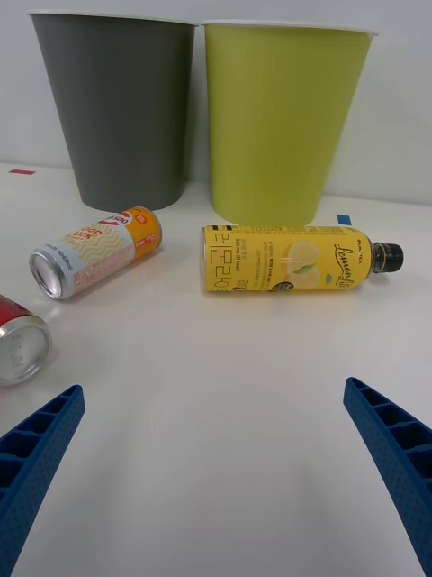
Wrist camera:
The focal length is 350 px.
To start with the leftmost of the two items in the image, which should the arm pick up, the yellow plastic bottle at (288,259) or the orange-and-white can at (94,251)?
The orange-and-white can.
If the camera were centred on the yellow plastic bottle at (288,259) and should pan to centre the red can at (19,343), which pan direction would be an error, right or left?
Right.
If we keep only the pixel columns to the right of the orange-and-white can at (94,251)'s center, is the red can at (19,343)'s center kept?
No.
